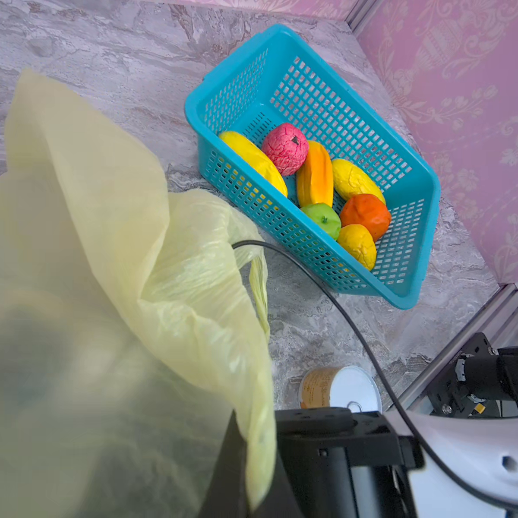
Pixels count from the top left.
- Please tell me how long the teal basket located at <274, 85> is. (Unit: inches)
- 14.0 inches end to end.
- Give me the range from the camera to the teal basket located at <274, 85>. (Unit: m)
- It's about 0.486 meters away.
